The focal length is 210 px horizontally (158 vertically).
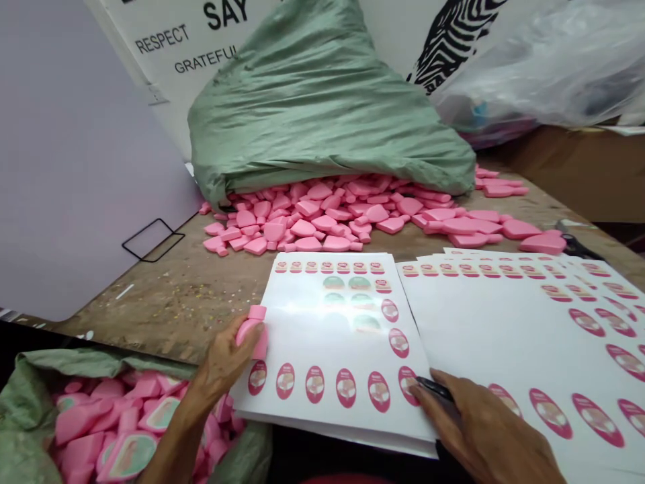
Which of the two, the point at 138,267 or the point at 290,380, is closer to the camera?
the point at 290,380

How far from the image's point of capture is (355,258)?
0.473 meters

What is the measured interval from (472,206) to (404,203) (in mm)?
220

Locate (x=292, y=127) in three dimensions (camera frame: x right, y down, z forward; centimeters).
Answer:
(-8.6, -44.0, 59.5)

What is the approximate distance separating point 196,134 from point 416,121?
675 mm

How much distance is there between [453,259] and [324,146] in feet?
1.634

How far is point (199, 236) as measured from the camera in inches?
23.47

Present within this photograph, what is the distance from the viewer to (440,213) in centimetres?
55.9

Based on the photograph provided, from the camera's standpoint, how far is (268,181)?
0.547m

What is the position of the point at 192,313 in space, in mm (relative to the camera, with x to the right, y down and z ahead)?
(-262, 193, 389)

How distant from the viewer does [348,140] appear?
0.610 meters

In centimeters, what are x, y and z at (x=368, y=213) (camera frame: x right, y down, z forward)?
(11.5, -9.8, 55.8)

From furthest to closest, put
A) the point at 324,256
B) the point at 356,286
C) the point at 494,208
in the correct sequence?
the point at 494,208 > the point at 324,256 > the point at 356,286

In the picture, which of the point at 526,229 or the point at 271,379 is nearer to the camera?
the point at 271,379

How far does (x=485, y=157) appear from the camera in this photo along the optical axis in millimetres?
933

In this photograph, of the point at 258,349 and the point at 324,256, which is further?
the point at 324,256

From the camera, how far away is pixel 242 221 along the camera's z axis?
58.2 cm

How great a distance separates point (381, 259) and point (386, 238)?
0.363 feet

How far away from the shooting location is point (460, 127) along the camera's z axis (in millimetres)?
787

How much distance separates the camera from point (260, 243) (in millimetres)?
523

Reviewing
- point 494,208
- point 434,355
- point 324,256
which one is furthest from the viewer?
point 494,208

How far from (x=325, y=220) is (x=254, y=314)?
34.7cm

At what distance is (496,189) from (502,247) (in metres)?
0.292
